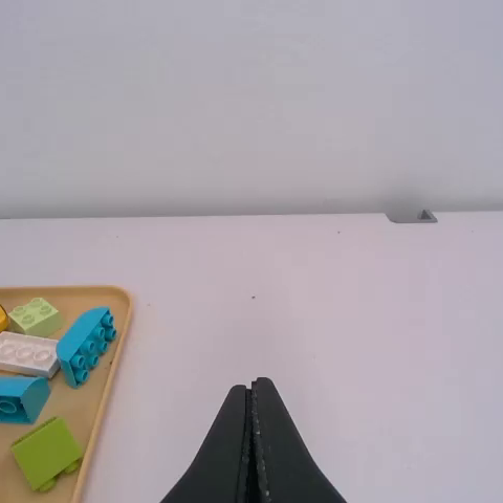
Query: I'm trying to figure out which is farther from the gripper's fingertips, the white block located at (18,353) or the blue block located at (86,341). Which is it?
Result: The white block.
Query: As pictured, are the gripper fingers to the right or the left of the light green block located at (37,319)?
Result: Right.
